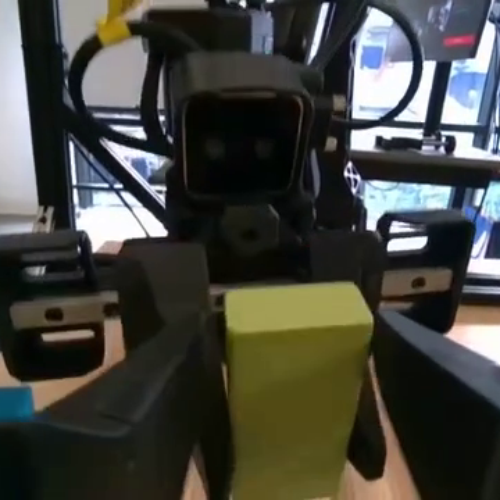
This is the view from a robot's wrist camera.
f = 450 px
Under the convention that brightness falls off with distance from the lens in a depth image, which object shows up more dimly, the blue block located at (x=3, y=403) or the green block located at (x=300, y=325)?
A) the blue block B) the green block
Answer:
A) the blue block
In the camera image, the blue block located at (x=3, y=403) is absent from which side of the green block located at (x=300, y=325): left or right?
A) left B) right
Answer:
B) right
If you swept your gaze across the photo from one side edge to the other, which edge, left or right, should you start from to reach the blue block located at (x=3, y=403) as early as possible?
A) left B) right
Answer:
A) left
